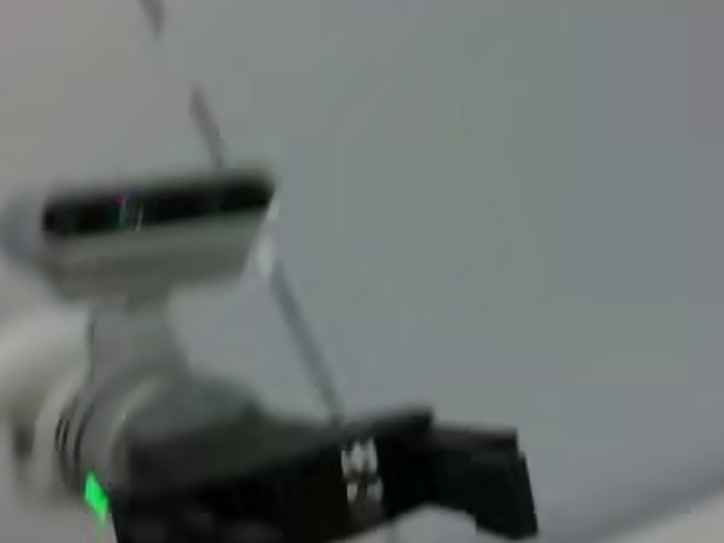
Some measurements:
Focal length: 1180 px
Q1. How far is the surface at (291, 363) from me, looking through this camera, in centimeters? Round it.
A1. Approximately 77cm.

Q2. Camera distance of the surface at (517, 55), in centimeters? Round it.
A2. Approximately 74cm.

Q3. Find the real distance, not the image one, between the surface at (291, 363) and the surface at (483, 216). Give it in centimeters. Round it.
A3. Approximately 16cm.

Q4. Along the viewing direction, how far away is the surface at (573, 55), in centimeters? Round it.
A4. Approximately 75cm.

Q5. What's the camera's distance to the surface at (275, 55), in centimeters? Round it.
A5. Approximately 73cm.

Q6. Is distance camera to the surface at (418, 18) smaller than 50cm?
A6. No.

